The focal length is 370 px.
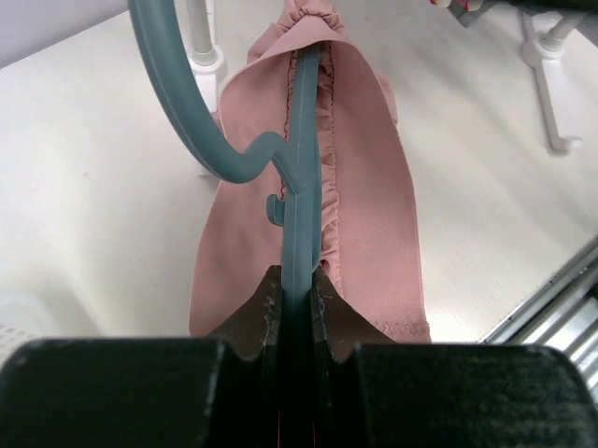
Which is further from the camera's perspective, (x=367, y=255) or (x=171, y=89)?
(x=367, y=255)

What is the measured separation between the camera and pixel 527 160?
528 millimetres

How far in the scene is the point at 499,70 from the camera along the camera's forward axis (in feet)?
1.899

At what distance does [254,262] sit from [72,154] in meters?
0.442

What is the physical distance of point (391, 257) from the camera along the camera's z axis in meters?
0.191

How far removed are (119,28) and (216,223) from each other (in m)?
0.553

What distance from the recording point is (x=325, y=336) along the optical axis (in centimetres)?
7.6

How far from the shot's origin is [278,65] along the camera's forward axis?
164 mm

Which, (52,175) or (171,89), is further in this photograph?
(52,175)

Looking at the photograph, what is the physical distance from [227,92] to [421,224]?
1.254 feet

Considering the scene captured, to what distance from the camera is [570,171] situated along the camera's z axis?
0.525 metres

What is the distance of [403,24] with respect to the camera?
597 mm

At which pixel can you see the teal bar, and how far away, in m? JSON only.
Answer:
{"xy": [301, 187], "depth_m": 0.129}

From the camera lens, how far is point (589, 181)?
1.708ft

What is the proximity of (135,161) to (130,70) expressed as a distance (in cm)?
15.5

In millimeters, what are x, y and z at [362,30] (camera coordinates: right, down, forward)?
(103, -318, 588)

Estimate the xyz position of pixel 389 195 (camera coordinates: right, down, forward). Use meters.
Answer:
(0.047, -0.015, 0.190)

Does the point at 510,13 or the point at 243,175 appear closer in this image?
the point at 243,175
